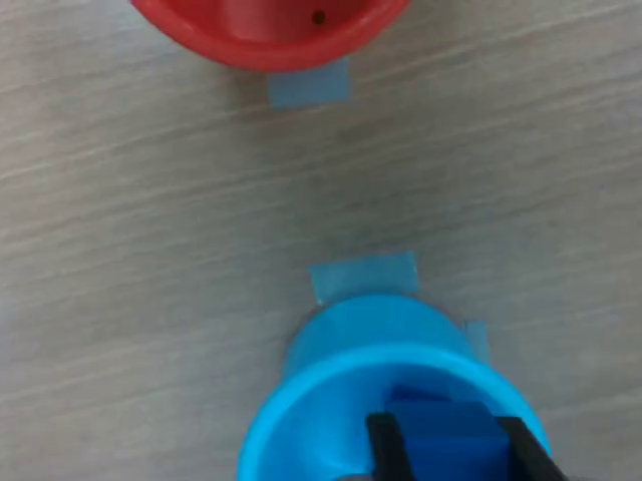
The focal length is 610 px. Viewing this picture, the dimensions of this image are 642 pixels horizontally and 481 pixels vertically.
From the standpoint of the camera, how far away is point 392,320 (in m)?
0.218

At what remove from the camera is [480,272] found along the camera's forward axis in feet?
0.837

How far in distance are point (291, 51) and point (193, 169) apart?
0.318 ft

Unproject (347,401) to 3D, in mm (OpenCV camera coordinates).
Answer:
(12, 69, 265)

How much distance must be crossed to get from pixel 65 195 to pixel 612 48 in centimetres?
22.1

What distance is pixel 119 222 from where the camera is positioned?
10.00 inches

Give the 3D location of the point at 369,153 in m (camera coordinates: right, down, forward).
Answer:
(0.020, -0.035, 0.244)

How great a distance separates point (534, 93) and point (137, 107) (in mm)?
154

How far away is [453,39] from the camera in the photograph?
23.4 cm

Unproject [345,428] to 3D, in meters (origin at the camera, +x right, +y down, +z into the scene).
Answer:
(0.011, 0.081, 0.268)

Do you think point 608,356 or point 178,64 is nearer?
point 178,64

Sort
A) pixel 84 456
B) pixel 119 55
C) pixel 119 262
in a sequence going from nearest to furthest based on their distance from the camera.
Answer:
pixel 119 55, pixel 119 262, pixel 84 456

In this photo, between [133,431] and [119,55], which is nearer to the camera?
[119,55]

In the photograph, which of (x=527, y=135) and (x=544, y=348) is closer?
(x=527, y=135)

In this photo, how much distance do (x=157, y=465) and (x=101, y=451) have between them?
26 mm

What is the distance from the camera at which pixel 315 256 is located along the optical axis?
0.837 ft

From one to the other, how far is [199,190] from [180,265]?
33 mm

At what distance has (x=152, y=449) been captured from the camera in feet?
0.915

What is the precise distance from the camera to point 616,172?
24.4cm

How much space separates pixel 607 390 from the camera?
266 millimetres

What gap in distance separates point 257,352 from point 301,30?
13.4 centimetres

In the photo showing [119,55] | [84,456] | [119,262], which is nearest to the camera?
[119,55]

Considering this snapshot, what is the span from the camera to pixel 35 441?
279mm
